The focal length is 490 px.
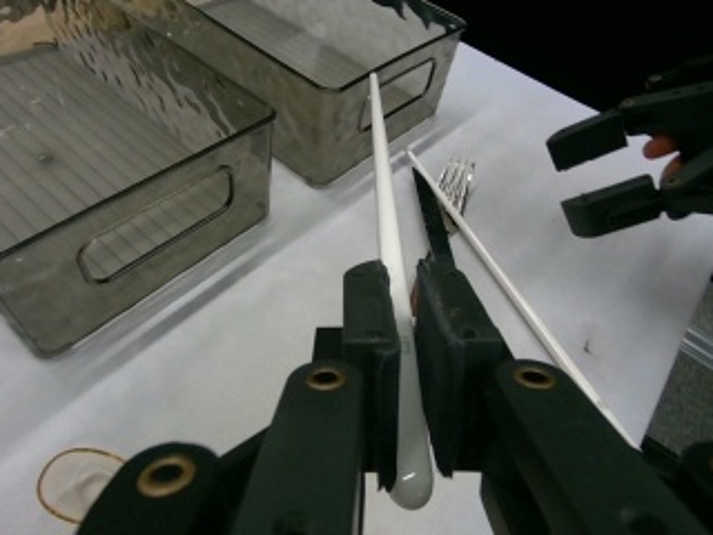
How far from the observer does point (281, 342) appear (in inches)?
10.09

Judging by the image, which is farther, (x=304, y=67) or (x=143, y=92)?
(x=304, y=67)

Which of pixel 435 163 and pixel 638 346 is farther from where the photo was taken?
pixel 435 163

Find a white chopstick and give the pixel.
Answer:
(386, 190)

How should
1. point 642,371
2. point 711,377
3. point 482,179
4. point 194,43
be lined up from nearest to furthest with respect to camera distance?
point 642,371 < point 194,43 < point 482,179 < point 711,377

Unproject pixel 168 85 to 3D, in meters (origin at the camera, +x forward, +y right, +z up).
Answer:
(0.310, -0.121, 0.116)

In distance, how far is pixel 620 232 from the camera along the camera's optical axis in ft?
1.150

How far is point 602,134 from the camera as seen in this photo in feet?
0.899

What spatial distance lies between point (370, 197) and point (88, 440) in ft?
0.712

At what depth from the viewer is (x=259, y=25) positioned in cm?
45.9

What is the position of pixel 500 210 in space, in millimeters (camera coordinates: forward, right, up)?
(347, 103, 41)

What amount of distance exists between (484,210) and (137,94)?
0.261 metres

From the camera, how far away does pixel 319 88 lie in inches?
10.78

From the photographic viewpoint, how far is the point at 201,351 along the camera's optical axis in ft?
0.809

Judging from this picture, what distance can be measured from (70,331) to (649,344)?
1.054 ft

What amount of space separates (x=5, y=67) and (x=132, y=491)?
1.397ft

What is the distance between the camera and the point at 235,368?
0.243 m

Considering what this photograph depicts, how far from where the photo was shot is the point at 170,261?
0.839ft
